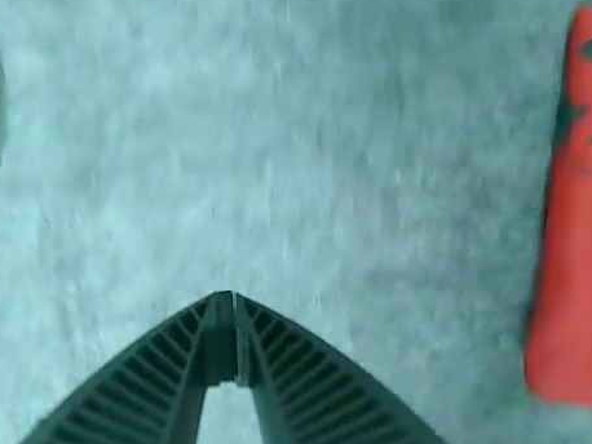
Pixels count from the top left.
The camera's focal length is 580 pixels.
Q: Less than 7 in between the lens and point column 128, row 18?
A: nope
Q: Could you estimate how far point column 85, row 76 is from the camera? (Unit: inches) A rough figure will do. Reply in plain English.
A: Depth: 9 in.
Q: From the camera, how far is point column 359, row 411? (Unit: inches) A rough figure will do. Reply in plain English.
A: It's roughly 4 in from the lens.
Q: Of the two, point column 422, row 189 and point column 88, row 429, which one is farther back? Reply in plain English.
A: Point column 422, row 189 sits farther back.
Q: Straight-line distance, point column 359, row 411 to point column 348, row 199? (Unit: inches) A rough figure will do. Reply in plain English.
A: Best guess: 6 in.
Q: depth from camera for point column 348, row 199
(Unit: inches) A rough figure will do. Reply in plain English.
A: 10 in or so.
